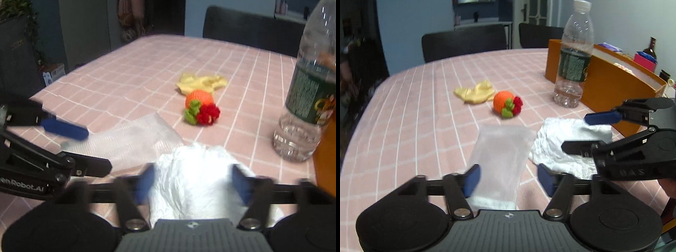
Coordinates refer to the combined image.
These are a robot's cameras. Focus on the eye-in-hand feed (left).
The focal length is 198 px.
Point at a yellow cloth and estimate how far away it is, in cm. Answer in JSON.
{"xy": [202, 83], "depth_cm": 36.5}
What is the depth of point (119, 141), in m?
0.228
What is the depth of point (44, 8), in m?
1.332
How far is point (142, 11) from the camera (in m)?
2.554
